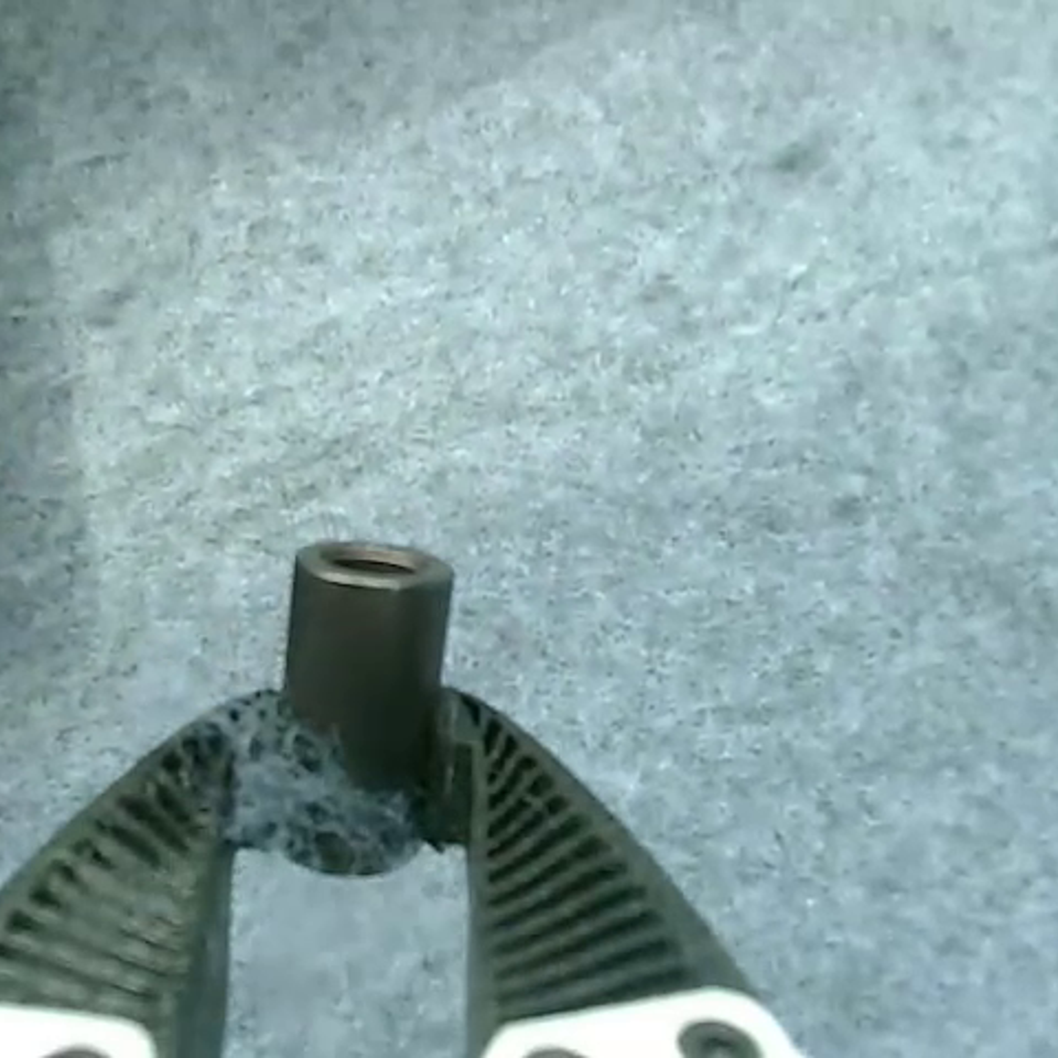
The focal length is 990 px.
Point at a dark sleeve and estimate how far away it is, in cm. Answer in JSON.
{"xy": [369, 642], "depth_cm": 10.4}
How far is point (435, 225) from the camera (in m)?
0.203
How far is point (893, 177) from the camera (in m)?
0.202
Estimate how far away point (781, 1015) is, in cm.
15.2
